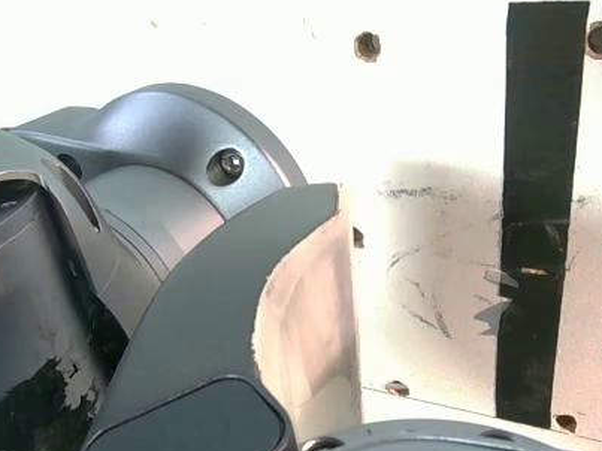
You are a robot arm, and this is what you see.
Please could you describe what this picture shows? A close-up view shows grey robot parts beside a pale, scuffed surface that has several holes and a black strip running along it.
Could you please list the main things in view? Grey robot parts, a pale holed surface, a black strip
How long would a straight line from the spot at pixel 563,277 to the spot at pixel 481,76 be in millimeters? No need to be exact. Approximately 70 millimetres.
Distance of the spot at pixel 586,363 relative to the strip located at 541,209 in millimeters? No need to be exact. Approximately 61 millimetres.
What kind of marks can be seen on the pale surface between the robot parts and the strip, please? Dark scuffs and scratches
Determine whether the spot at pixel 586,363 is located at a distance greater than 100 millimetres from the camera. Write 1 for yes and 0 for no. 1
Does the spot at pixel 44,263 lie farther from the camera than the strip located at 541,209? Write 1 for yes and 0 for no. 0
